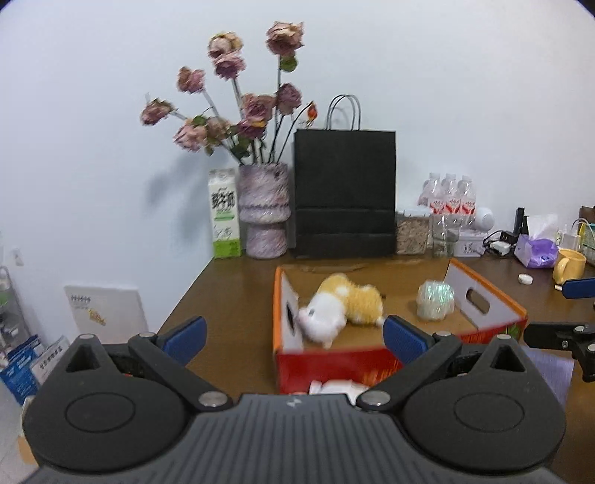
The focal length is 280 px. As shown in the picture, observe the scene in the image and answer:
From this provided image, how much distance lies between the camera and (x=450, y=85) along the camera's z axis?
657 millimetres

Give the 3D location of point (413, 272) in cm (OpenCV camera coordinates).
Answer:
(21.4, 4.2, 47.4)

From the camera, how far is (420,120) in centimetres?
69.9

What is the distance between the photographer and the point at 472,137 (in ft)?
2.308

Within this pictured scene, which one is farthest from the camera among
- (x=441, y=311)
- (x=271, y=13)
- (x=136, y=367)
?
(x=271, y=13)

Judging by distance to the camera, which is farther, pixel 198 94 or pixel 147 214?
pixel 147 214

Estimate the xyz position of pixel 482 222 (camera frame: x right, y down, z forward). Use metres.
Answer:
(0.582, -0.085, 0.722)

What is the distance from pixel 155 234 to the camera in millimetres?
817

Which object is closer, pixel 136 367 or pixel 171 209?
pixel 136 367

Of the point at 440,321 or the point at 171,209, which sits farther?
the point at 171,209

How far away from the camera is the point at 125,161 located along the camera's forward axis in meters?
0.747

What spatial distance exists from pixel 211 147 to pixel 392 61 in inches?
22.81

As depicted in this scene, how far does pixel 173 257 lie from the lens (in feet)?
2.754

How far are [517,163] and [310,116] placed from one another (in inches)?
30.75

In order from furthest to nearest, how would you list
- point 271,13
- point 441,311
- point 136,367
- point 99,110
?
point 99,110 → point 271,13 → point 441,311 → point 136,367

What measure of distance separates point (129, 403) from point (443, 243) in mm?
769

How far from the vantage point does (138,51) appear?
630 mm

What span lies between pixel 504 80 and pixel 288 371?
3.583ft

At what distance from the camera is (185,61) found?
65.4 centimetres

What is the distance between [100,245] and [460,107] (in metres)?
1.312

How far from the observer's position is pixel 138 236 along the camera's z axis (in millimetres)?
820

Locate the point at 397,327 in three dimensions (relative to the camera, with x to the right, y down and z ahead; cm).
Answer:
(4.9, 3.8, 12.4)

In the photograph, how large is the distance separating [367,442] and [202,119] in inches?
26.05
